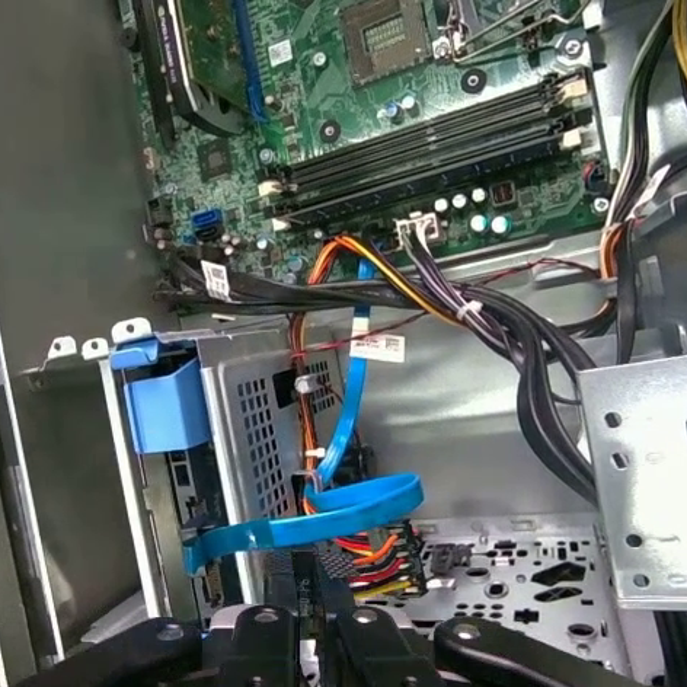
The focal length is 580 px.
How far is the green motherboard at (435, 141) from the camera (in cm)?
32.2
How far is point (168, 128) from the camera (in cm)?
35.0
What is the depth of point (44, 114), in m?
0.278
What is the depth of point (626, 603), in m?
0.142
